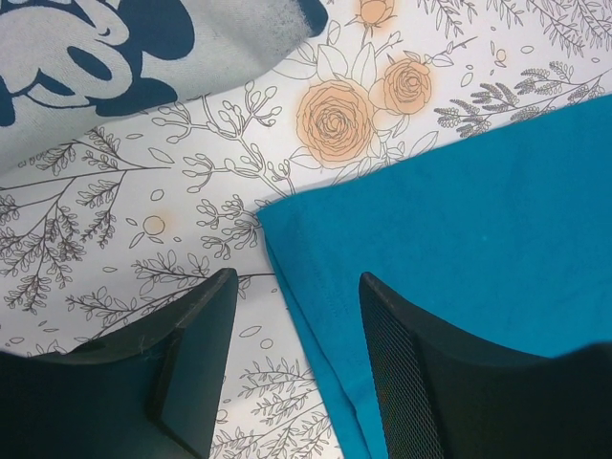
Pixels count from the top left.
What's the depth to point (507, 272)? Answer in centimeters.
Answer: 22.0 cm
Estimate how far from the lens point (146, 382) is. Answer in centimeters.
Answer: 6.5 cm
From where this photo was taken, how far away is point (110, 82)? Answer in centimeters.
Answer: 12.6 cm
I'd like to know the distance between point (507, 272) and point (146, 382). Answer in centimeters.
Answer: 21.6 cm
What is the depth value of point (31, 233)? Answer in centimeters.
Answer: 15.6 cm
